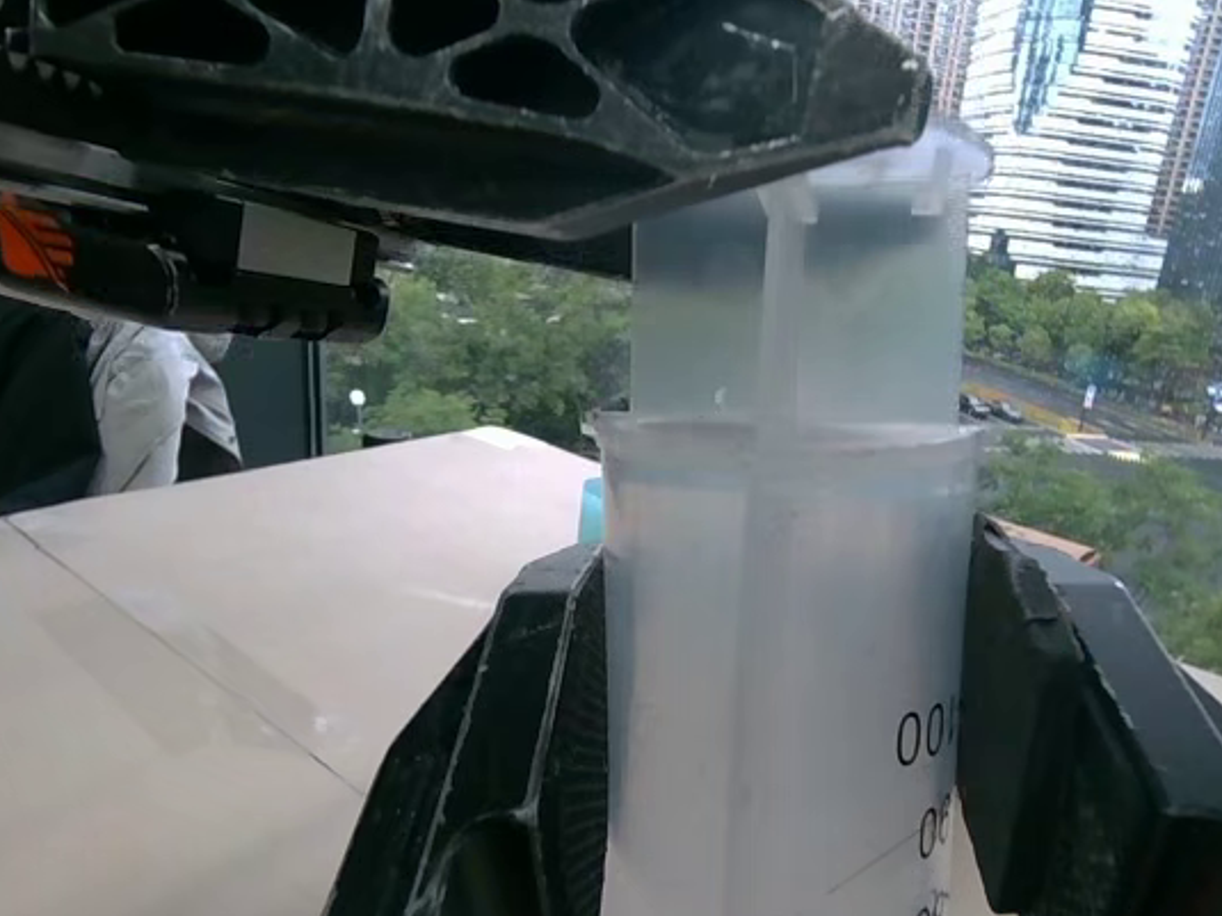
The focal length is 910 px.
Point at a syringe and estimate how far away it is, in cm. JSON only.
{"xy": [791, 462], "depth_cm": 7.8}
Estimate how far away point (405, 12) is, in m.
0.063
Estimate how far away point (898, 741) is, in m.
0.085
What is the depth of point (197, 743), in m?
0.354
